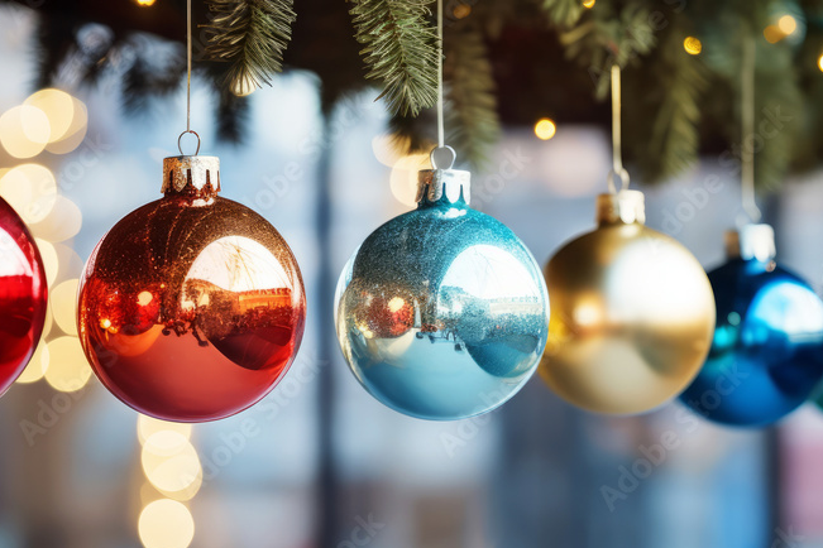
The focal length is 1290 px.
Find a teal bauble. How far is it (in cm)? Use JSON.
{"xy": [441, 306], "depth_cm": 41.1}
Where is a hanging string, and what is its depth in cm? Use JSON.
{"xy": [750, 129], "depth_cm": 61.7}
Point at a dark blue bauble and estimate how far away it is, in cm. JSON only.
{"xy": [761, 344], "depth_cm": 51.5}
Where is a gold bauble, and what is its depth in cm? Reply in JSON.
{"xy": [626, 315], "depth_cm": 46.3}
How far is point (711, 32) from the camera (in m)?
0.63
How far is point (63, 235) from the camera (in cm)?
87.3
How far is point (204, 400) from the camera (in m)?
0.41
